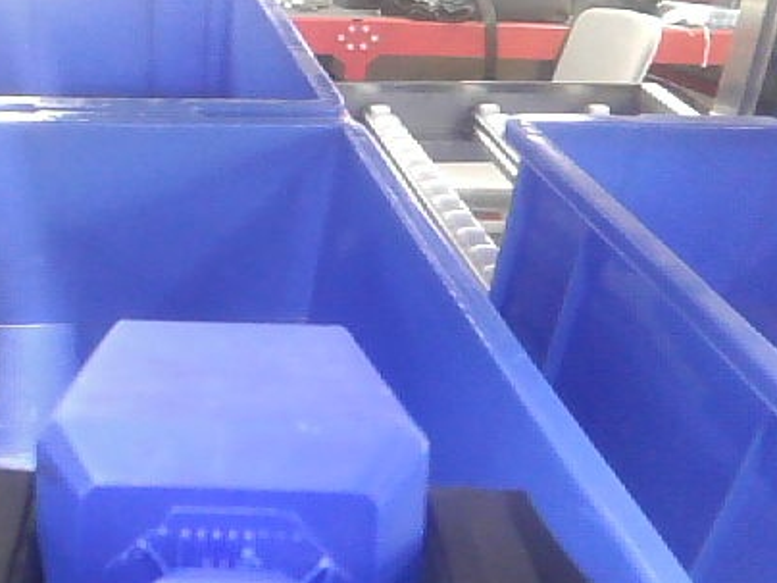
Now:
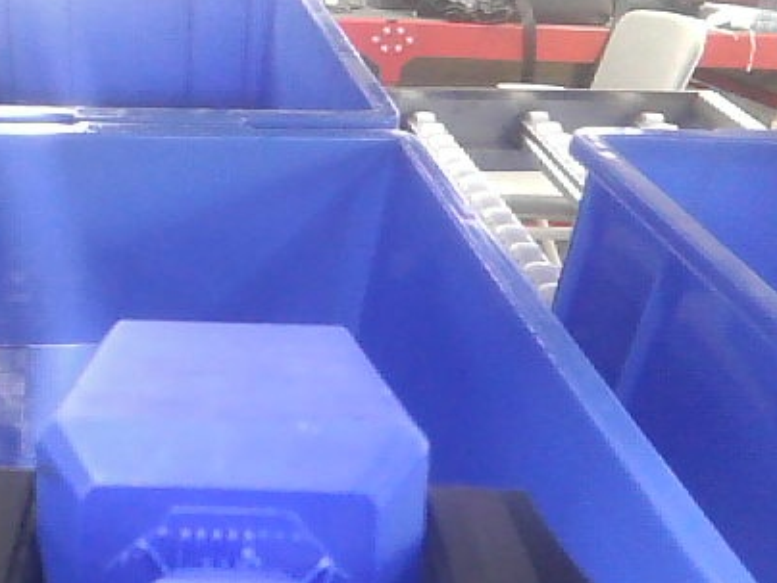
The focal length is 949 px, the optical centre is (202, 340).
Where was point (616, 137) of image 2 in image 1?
[546, 123]
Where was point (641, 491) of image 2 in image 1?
[544, 435]
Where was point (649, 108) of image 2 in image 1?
[595, 100]
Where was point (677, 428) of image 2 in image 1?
[600, 392]
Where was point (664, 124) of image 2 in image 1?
[608, 115]
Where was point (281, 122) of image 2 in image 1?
[233, 110]
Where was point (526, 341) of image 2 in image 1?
[450, 307]
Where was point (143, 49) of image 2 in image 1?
[106, 43]
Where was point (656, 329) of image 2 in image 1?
[581, 301]
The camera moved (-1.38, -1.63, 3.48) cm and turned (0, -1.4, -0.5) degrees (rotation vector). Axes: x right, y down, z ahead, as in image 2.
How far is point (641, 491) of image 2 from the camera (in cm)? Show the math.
In image 1: (544, 435)
Lens distortion: small
Corrected for the turn = (544, 435) rotated by (0, 1.4, 0.5) degrees = (570, 439)
Shift in x = 570 - 641 = -71 px
Pixels from centre = 570 - 202 = 368 px
Depth = (focal length · move right - pixels from centre · move ahead) / shift = (949 · (-1.38) - 368 · 3.48) / (-71) = (-1309.62 - 1280.64) / (-71) = -2590.26 / (-71) = 36.5 cm
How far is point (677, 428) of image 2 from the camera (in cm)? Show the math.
In image 1: (600, 392)
Lens distortion: small
Corrected for the turn = (600, 392) rotated by (0, 1.4, 0.5) degrees = (627, 396)
Shift in x = 627 - 677 = -50 px
Pixels from centre = 627 - 202 = 425 px
Depth = (focal length · move right - pixels from centre · move ahead) / shift = (949 · (-1.38) - 425 · 3.48) / (-50) = (-1309.62 - 1479) / (-50) = -2788.62 / (-50) = 55.8 cm
